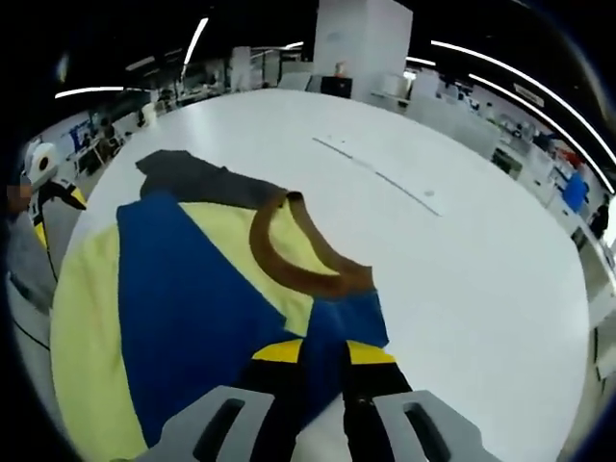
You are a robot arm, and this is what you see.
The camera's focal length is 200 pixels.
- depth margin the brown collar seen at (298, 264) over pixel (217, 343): 48 millimeters
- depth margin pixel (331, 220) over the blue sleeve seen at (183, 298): 79 millimeters
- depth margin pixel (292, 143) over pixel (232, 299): 212 millimeters
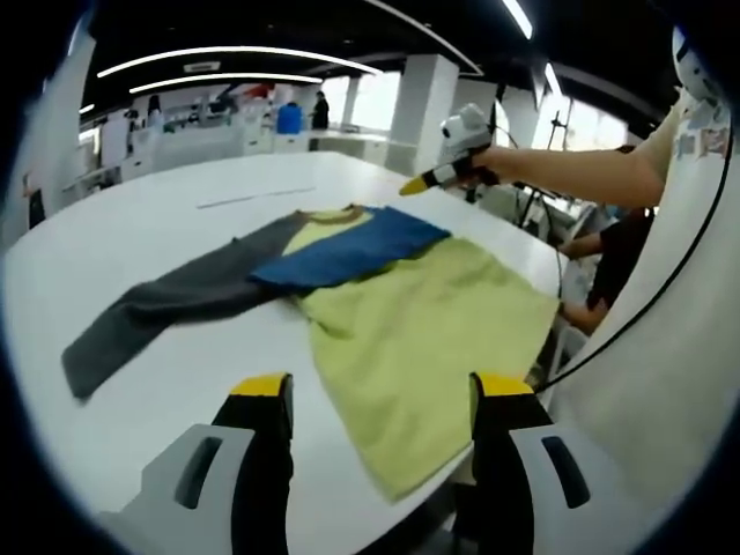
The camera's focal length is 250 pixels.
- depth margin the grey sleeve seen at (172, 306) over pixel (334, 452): 47 millimeters
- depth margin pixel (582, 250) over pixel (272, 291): 461 millimeters
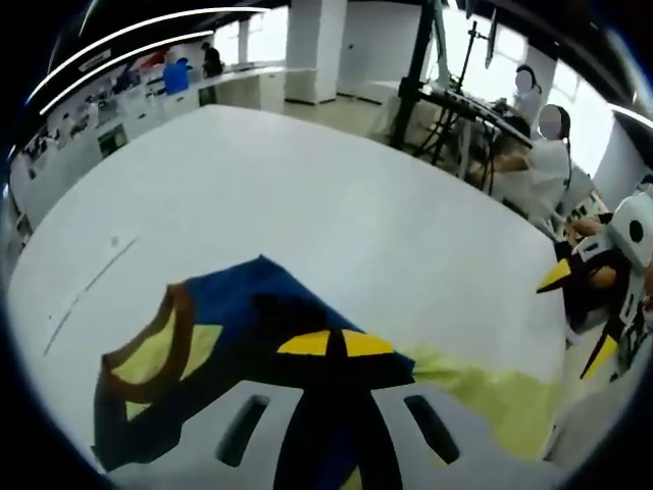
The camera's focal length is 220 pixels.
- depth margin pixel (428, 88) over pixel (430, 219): 128 millimeters
